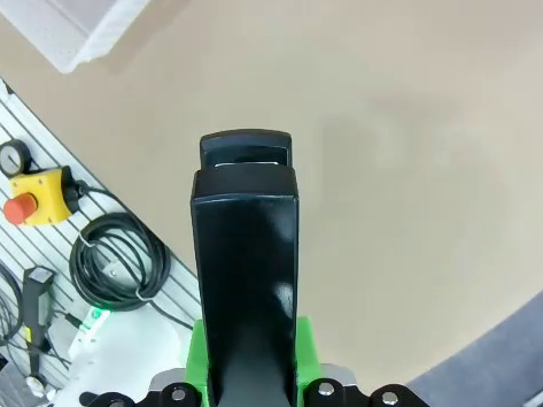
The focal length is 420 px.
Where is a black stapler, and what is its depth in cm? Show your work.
Position in the image: (243, 299)
Opposite edges: (199, 286), (296, 286)
Size in pixels = 296 − 199 = 97 px
Actual size ≈ 2.5 cm
Depth = focal length × actual size ÷ size in pixels = 420 × 2.5 ÷ 97 = 10.8 cm
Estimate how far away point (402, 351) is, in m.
0.447
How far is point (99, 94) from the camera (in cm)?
38.3
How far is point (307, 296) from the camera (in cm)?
43.6
